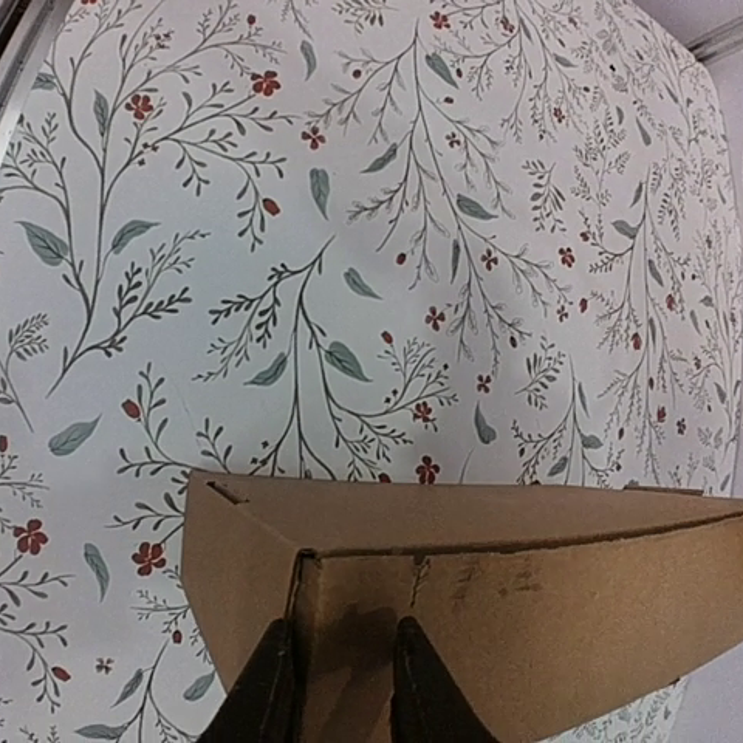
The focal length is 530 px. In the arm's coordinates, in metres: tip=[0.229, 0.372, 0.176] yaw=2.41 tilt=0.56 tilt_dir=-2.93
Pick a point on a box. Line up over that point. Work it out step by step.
Box: at (565, 602)
Going straight down, the gripper lands at: (341, 640)
Error right in the picture ~ 0.056 m
Error up in the picture ~ -0.004 m
Picture right, in the arm's axes = (cos(yaw), sin(yaw)) = (cos(2.41), sin(2.41)) = (-0.744, 0.668)
Picture up, in the arm's axes = (-sin(yaw), cos(yaw)) = (-0.668, -0.744)
Move = error right * picture right + error up * picture up = 0.056 * (-0.744, 0.668) + (-0.004) * (-0.668, -0.744) = (-0.039, 0.040) m
Target = tip + move = (0.229, 0.372) + (-0.039, 0.040) = (0.190, 0.412) m
Distance to move = sqrt((-0.039)**2 + 0.040**2) = 0.056 m
Lined up already (within 0.02 m)? 0.056 >= 0.02, so no
